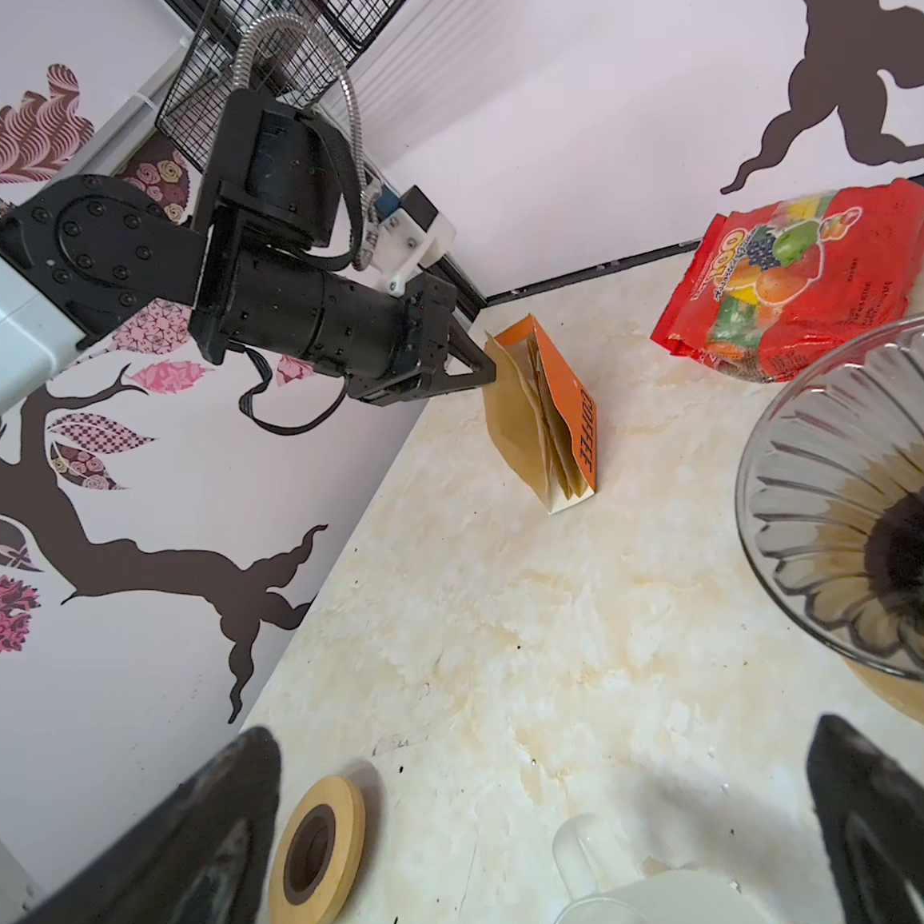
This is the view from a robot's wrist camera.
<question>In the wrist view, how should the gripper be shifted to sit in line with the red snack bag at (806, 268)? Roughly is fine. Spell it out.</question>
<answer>one hundred ninety-seven millimetres to the right, then seventeen millimetres up</answer>
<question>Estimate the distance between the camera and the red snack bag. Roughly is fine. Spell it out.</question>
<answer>three hundred ninety millimetres</answer>
